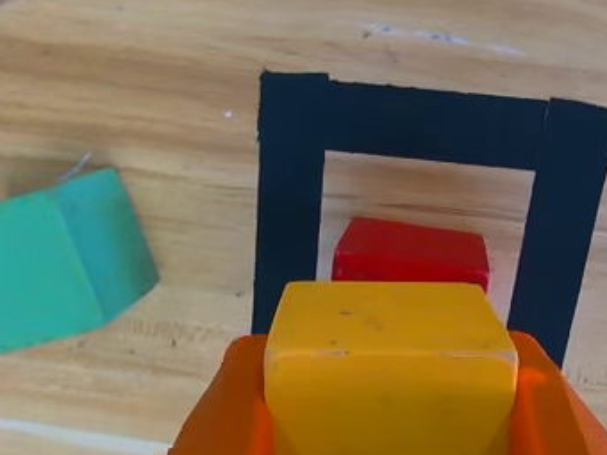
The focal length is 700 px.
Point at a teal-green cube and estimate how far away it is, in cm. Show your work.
Position in the image: (45, 264)
Opposite edges: (26, 195), (70, 335)
Apparent span = √((70 - 26)² + (335 - 195)²) = 147 px
Physical span ≈ 3.9 cm
Depth = focal length · physical span / apparent span = 700 · 3.9 / 147 = 18.6 cm
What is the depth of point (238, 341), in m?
0.137
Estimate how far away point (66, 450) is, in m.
0.258
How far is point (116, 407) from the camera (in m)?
0.248
